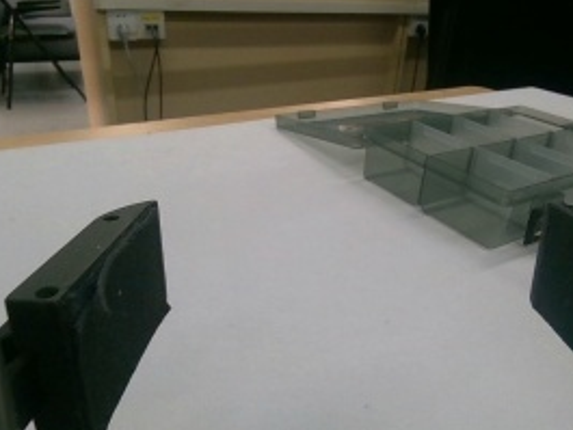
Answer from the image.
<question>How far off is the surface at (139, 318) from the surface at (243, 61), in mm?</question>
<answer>I get 1310 mm.</answer>
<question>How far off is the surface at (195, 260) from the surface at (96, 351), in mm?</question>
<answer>I get 194 mm.</answer>
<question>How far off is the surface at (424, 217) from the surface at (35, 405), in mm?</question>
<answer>I get 284 mm.</answer>
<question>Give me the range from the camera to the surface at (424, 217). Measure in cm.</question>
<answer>Roughly 31.8 cm from the viewpoint.</answer>
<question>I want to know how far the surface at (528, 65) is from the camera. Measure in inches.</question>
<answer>About 36.9 in.</answer>
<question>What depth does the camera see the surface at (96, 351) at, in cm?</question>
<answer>The surface at (96, 351) sits about 7.0 cm away.</answer>
